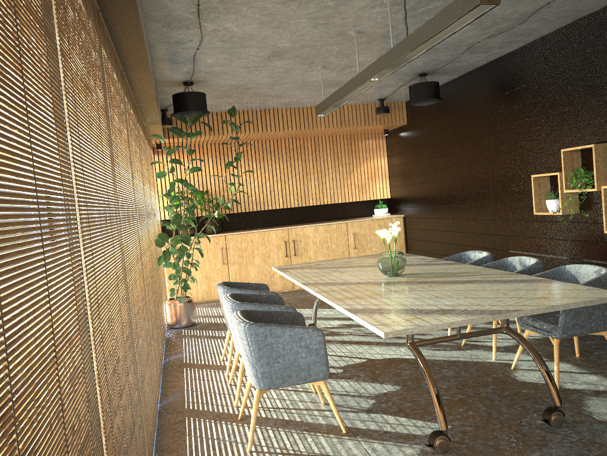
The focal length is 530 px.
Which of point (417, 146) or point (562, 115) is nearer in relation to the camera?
point (562, 115)

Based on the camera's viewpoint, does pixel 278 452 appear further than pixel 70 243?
Yes

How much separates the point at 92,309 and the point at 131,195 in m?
2.47

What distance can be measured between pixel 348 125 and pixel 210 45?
15.8 ft

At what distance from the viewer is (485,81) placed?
7670 millimetres

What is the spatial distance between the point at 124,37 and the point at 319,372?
2.84 metres

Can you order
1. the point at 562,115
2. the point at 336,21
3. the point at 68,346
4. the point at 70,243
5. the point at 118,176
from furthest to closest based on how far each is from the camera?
the point at 562,115, the point at 336,21, the point at 118,176, the point at 70,243, the point at 68,346

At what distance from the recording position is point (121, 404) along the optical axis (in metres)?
2.53

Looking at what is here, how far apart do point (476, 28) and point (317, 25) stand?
189 cm

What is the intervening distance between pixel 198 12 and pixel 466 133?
5112 millimetres

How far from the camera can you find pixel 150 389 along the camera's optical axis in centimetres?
422

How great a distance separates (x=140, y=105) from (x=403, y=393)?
436 cm

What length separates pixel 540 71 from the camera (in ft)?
21.4

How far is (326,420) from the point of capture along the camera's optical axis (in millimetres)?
4231

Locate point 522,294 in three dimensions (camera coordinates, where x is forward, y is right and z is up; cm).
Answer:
(392, 163, -49)

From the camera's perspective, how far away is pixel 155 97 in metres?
5.87

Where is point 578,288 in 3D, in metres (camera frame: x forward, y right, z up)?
(3.95, 2.07, -0.45)

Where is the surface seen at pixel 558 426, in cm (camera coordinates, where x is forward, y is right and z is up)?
(373, 181, -141)

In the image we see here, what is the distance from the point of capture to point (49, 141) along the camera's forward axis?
1.60 meters

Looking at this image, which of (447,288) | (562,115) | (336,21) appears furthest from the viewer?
(562,115)

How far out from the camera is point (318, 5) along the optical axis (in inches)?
185

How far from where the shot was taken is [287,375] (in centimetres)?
387

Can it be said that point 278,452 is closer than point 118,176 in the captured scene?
No
